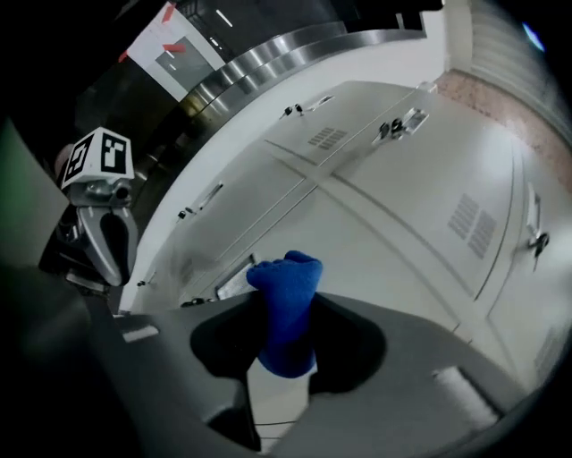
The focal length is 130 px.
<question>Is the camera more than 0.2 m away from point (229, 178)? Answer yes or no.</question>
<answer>yes</answer>
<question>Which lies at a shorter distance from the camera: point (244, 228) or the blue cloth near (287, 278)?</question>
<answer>The blue cloth near (287, 278) is nearer.</answer>
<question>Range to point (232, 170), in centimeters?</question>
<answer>The camera is 38.1 cm from point (232, 170).</answer>
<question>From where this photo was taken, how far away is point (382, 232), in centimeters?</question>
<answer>It's about 14.0 cm away.</answer>
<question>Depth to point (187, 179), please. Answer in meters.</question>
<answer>Close to 0.383 m.</answer>
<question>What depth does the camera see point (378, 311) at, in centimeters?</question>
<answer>Its depth is about 5.6 cm.</answer>
